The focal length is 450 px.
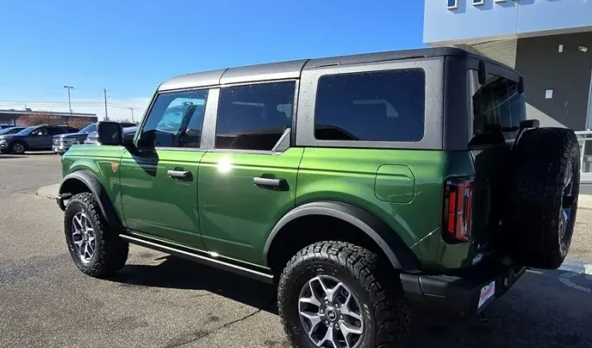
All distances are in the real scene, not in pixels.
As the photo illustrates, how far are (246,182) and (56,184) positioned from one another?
429 inches

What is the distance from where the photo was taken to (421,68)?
103 inches

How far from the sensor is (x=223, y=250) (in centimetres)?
348

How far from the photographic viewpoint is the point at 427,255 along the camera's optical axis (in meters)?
2.46

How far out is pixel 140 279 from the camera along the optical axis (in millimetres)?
4601

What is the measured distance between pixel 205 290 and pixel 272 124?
1.97 m

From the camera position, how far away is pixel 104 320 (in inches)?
141

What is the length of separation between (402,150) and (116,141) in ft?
8.93

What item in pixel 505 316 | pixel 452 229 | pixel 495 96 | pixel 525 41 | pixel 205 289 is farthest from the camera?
pixel 525 41

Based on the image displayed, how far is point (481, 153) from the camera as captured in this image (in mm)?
2620

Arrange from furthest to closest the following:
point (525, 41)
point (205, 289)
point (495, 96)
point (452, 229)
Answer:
point (525, 41), point (205, 289), point (495, 96), point (452, 229)

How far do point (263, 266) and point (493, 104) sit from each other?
6.39 feet

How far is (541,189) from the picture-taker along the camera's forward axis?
8.54 feet

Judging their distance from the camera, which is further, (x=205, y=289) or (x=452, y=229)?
(x=205, y=289)

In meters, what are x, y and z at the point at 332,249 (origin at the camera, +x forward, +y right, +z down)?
(2.73, 0.23, 0.46)

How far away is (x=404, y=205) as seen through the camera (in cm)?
248

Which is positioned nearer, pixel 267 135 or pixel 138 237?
pixel 267 135

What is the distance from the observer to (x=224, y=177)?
3.31 metres

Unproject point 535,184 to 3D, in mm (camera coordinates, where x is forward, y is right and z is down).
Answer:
(2623, 1413, 64)

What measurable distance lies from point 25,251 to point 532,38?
41.1ft

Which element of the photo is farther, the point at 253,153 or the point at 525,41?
the point at 525,41

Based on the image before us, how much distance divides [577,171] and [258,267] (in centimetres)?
242

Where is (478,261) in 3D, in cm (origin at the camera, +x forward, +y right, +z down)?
(267, 110, 53)
